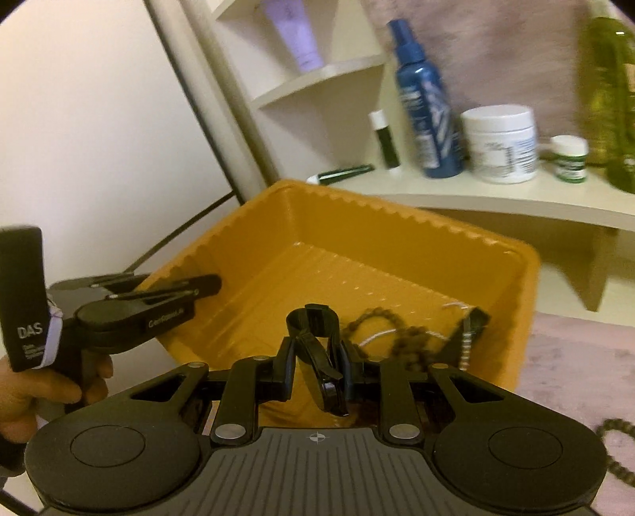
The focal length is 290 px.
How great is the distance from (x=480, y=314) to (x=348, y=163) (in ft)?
0.931

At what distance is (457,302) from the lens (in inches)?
9.67

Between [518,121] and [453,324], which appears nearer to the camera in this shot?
[518,121]

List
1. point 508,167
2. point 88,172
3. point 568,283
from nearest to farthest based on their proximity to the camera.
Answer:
point 508,167, point 568,283, point 88,172

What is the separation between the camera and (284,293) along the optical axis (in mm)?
292

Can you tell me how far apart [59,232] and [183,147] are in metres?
0.257

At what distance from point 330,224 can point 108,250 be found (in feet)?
1.176

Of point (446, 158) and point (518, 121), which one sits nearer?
point (518, 121)

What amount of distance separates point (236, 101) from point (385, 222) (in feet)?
1.195

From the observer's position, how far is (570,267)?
0.721 ft

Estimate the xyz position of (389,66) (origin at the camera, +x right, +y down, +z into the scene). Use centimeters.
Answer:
(8.1, -22.5, 25.6)

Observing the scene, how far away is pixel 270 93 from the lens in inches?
10.61

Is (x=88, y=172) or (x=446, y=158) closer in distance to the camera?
(x=446, y=158)

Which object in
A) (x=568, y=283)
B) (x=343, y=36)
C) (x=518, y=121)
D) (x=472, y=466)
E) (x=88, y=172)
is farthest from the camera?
(x=88, y=172)

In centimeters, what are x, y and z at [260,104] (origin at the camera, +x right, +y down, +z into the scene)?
(-5.9, -19.0, 28.9)

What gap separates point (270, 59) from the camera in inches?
11.47

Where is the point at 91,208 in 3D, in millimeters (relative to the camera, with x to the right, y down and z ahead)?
(-349, -105, 363)

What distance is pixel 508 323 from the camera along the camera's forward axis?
0.161 m

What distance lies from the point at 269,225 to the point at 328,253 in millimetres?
69

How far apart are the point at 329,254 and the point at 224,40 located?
281mm

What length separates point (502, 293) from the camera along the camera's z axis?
0.682ft

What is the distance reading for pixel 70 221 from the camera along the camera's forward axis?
343mm

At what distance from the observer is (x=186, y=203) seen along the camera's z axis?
0.477 metres
